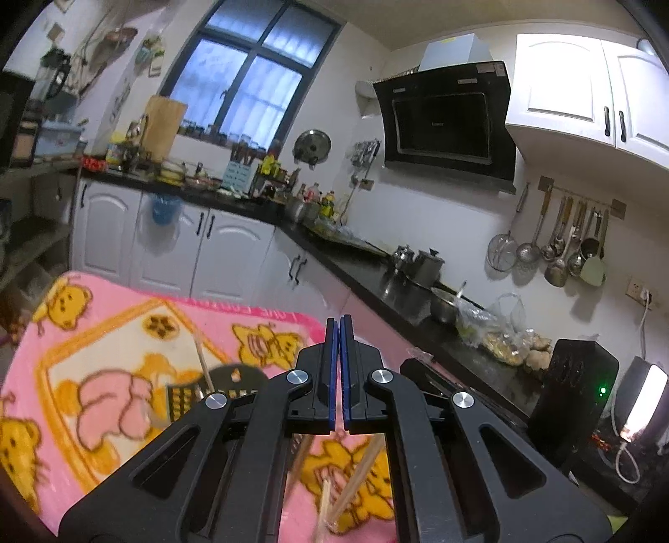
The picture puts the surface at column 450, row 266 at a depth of 1.1m.
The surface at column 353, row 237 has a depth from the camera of 1.5m.
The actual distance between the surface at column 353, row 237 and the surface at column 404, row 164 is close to 0.5m.
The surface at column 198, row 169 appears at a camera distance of 1.5m.
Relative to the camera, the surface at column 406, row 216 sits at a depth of 1.4m.
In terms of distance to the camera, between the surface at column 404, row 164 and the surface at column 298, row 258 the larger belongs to the surface at column 404, row 164.
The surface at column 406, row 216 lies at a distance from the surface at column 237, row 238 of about 1.0m.
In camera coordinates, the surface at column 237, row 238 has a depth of 1.4m.
